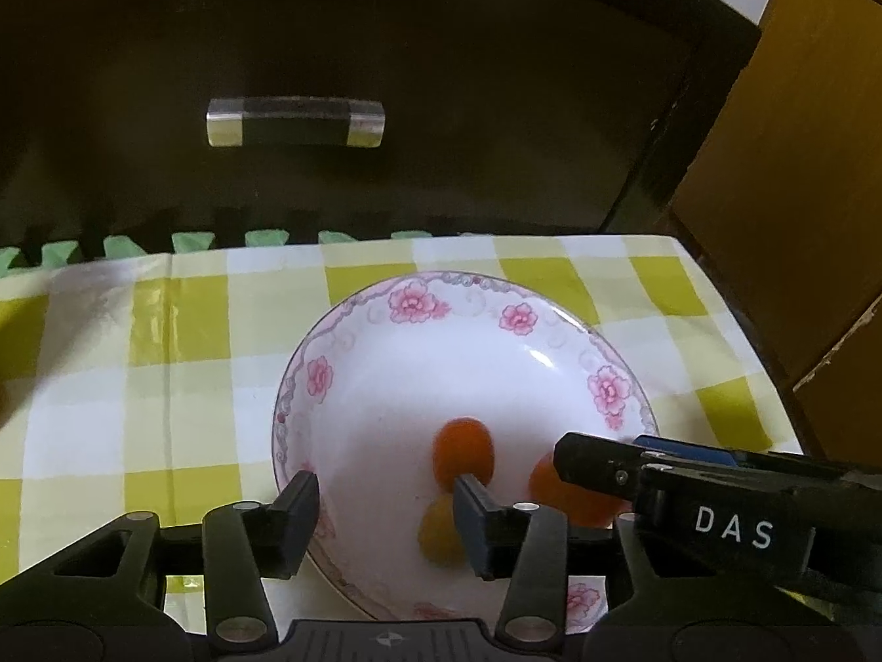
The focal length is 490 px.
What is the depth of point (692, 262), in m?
0.344
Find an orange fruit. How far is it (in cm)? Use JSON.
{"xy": [464, 441], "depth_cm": 21.1}
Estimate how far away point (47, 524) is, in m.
0.173
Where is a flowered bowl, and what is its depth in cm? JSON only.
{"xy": [417, 352], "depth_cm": 24.8}
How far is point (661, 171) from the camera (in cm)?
28.9
